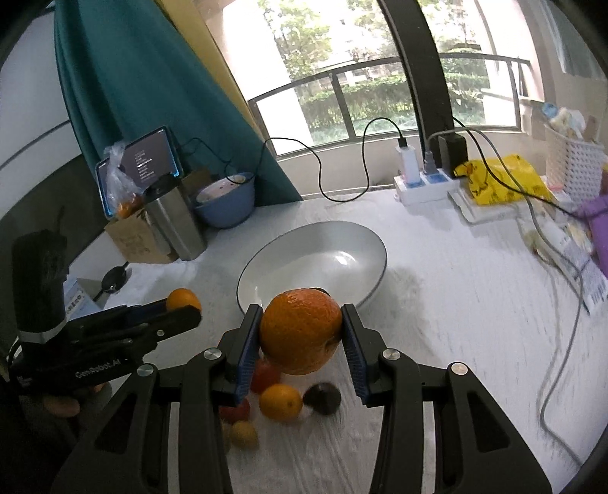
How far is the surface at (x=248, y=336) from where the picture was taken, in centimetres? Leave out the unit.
9.1
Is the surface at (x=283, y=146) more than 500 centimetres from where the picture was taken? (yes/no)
no
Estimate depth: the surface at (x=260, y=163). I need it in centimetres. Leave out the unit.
43.6
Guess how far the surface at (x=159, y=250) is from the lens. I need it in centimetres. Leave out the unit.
42.9
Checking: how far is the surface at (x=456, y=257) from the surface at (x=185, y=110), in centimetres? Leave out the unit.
64.0
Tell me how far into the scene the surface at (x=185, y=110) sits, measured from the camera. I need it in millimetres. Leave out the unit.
464
